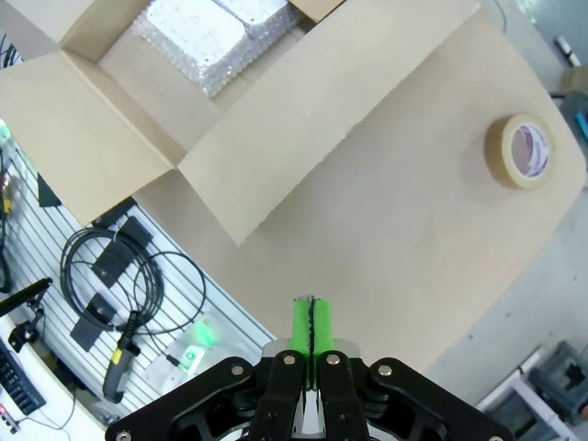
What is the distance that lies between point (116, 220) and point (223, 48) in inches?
15.81

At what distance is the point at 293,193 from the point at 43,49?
0.503 meters

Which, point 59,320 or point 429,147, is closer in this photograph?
point 429,147

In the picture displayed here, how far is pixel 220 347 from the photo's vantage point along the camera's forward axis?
2.024ft

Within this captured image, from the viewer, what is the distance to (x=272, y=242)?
0.448 meters

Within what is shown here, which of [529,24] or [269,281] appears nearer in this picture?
[269,281]

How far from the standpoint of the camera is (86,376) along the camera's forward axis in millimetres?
641

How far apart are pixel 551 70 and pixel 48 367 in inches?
92.03

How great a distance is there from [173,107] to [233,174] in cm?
19.7

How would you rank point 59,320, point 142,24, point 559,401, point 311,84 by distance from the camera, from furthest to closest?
1. point 559,401
2. point 59,320
3. point 142,24
4. point 311,84

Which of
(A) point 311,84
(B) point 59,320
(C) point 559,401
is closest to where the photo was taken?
(A) point 311,84

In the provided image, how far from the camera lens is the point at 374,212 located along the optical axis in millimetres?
444

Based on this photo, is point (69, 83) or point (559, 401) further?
point (559, 401)

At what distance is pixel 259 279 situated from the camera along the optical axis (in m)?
0.456

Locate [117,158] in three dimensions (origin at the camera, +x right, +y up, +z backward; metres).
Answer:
(-0.180, 0.070, -0.297)

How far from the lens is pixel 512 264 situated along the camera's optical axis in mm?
460

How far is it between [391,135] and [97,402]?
87.6 centimetres

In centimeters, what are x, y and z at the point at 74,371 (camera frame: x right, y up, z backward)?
(-54.4, -35.0, -63.9)

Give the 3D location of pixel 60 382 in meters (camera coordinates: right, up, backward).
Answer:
(-0.556, -0.362, -0.585)

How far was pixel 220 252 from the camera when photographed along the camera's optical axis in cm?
44.9

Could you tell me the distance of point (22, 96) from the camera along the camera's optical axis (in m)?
0.244

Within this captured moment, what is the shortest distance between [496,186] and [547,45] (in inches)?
61.71

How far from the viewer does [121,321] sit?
616 mm
